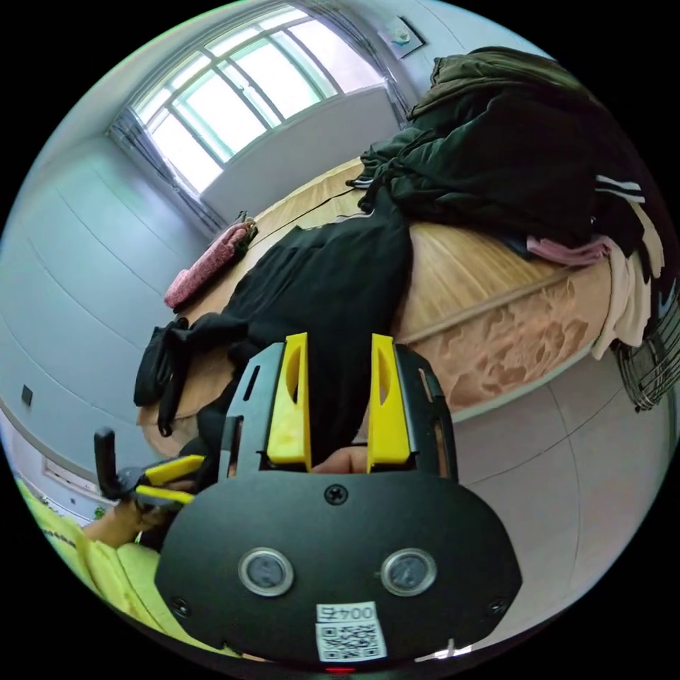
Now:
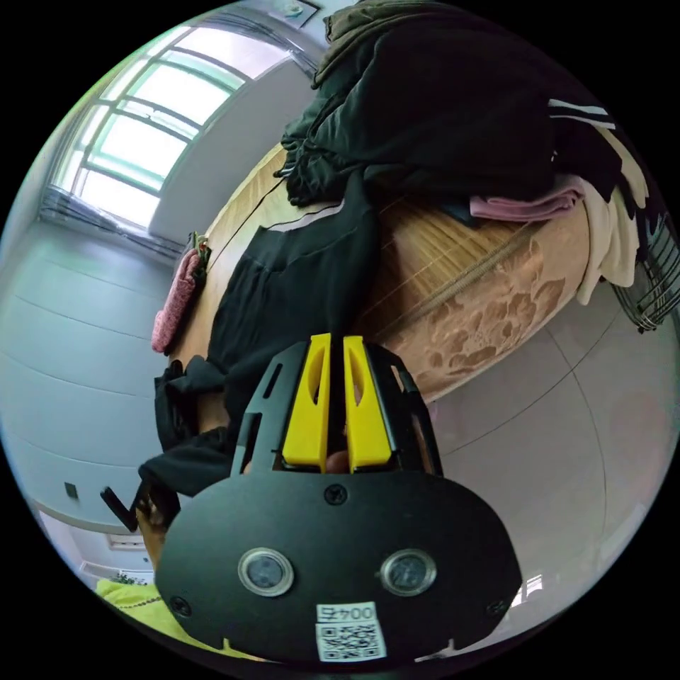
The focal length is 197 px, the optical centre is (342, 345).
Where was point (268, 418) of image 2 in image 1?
moved
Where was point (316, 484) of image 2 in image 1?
on the gripper
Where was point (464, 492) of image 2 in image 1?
on the gripper
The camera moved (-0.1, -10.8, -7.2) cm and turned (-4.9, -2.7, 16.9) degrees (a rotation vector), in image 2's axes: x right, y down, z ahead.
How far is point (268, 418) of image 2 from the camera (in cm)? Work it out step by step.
In image 1: it moved, so can't triangulate
Estimated depth ~ 7.0 cm
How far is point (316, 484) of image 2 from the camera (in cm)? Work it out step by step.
In image 1: it moves with the camera, so can't triangulate
Estimated depth ~ 4.7 cm
